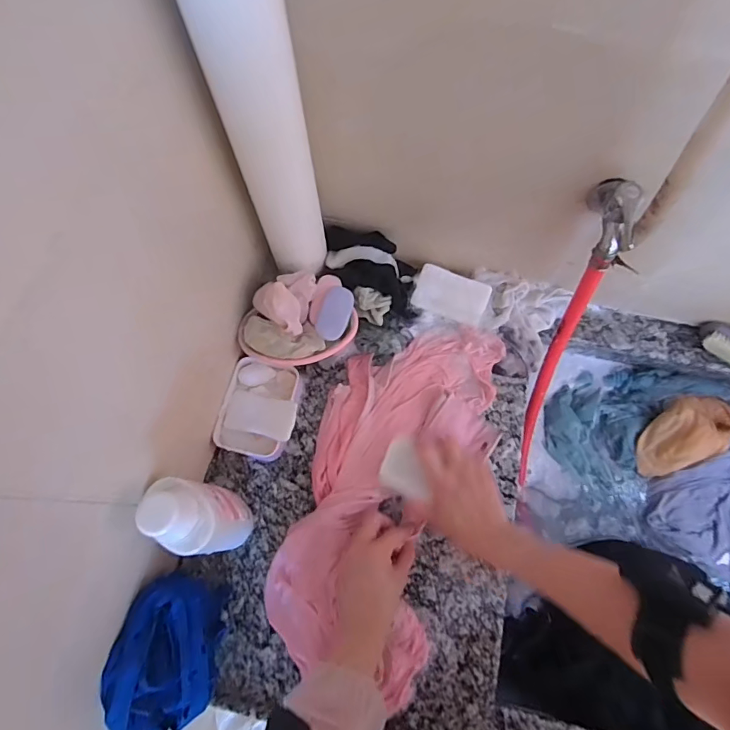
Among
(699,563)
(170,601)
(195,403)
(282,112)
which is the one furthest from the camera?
(699,563)

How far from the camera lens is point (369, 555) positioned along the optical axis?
52.5 cm

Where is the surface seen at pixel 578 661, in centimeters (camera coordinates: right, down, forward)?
(27.2, 37.5, 61.5)

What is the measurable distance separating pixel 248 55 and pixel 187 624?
52.3 cm

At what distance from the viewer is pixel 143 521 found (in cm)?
41.1

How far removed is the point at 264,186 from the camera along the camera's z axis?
0.488m

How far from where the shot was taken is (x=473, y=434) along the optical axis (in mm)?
628

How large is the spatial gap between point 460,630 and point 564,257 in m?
0.485

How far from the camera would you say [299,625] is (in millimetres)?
541

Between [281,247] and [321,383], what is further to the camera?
[321,383]

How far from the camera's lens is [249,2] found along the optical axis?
0.299 m

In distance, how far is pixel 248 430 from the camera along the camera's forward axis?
0.629 meters

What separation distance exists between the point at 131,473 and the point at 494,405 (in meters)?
0.453

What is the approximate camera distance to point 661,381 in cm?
76.6

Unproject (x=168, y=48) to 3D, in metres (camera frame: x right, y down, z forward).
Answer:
(-0.142, -0.229, 0.323)

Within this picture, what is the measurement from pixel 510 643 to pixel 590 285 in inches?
18.30

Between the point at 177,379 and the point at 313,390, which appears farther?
the point at 313,390

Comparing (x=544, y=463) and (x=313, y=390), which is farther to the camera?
(x=544, y=463)

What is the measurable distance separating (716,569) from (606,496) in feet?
0.550

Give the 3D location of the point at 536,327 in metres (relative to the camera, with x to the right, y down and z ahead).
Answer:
(0.247, -0.056, 0.669)

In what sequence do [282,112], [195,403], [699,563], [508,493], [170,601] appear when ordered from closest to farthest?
[282,112]
[170,601]
[195,403]
[508,493]
[699,563]

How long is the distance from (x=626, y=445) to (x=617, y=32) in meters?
0.595

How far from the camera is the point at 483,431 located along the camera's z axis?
0.632m
